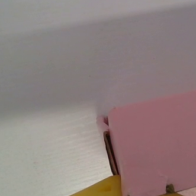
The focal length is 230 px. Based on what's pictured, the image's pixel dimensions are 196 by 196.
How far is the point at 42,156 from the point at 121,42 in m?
0.114

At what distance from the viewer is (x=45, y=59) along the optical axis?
0.191m

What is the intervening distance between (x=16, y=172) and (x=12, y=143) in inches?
0.93

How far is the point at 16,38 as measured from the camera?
19.0cm

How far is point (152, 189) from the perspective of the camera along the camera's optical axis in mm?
73

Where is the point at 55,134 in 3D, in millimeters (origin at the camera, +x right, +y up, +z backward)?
(-34, -30, -192)

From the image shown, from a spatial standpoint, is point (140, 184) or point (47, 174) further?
point (47, 174)

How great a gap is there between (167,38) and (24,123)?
13.8 centimetres

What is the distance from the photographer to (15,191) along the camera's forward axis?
0.627 feet

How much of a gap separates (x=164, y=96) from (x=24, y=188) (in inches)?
5.46

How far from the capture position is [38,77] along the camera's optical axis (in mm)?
191

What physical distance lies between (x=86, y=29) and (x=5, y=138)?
109 mm

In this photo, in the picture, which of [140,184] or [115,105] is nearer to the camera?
[140,184]

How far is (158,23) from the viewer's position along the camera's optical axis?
0.194 meters

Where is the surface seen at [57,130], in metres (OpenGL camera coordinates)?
(-0.032, -0.027, -0.192)

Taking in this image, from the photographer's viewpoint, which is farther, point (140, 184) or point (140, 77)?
point (140, 77)

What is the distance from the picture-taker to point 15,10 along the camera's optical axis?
19.0cm

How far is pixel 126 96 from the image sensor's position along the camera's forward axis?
0.193m

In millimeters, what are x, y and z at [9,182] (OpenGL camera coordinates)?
(-71, -68, -191)

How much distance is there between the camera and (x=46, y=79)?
0.627 ft
